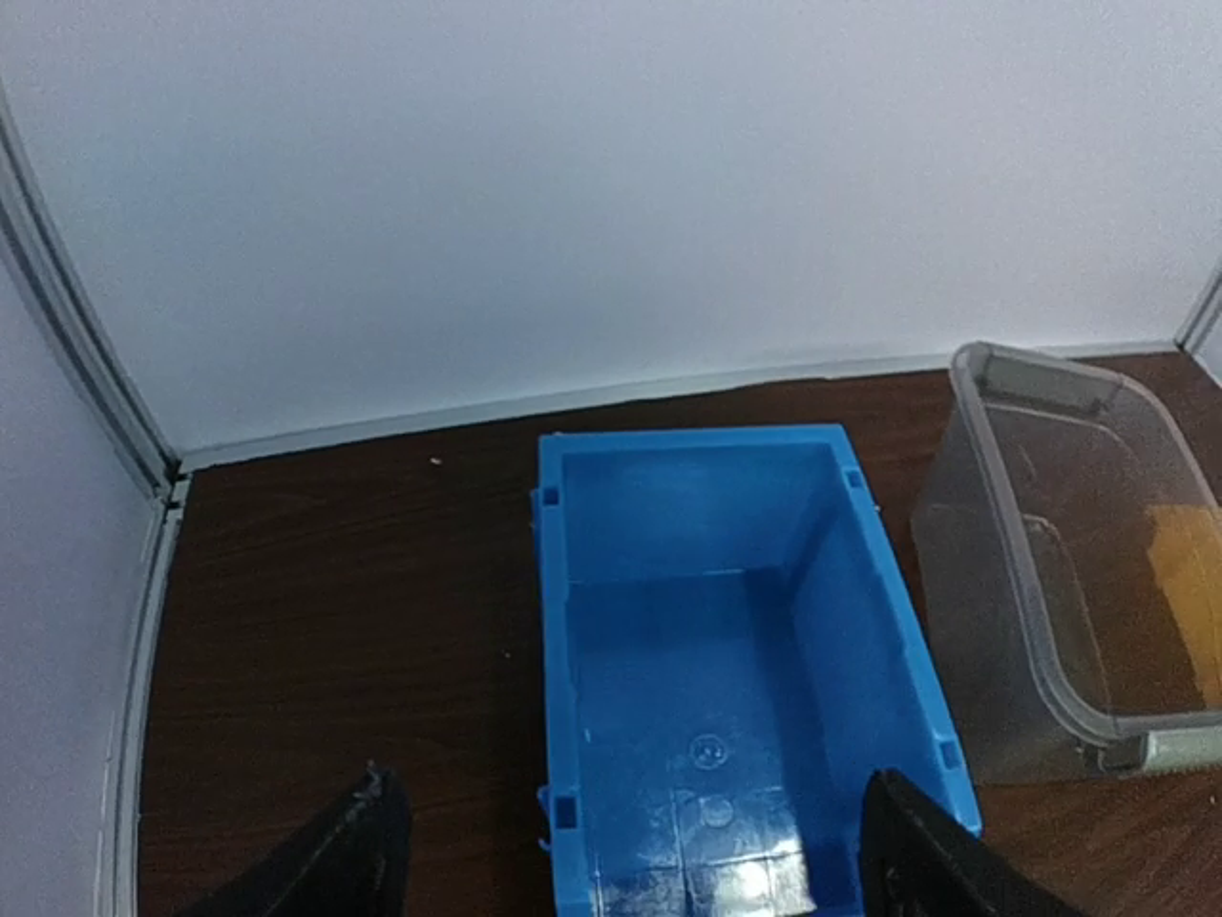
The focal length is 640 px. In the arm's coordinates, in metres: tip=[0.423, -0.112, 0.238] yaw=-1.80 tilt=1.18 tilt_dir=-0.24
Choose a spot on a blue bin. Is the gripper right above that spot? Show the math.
Blue bin: pixel (736, 658)
Going straight down, the gripper lands at: (617, 915)
Gap right in the picture ≈ 0.064 m
Gap up in the picture ≈ 0.139 m
Picture right, in the arm's axes = (cos(yaw), sin(yaw)) = (cos(-1.80), sin(-1.80)) = (-0.227, -0.974)
Picture up, in the arm's axes = (-sin(yaw), cos(yaw)) = (0.974, -0.227)
Move = gap right × picture right + gap up × picture up = 0.064 × (-0.227, -0.974) + 0.139 × (0.974, -0.227) = (0.121, -0.094) m
Goal = tip + move = (0.423, -0.112) + (0.121, -0.094) = (0.544, -0.206) m
Distance to move = √(0.121² + (-0.094)²) = 0.153 m
Lined up (within 0.02 m)? 0.153 ≥ 0.02, so no
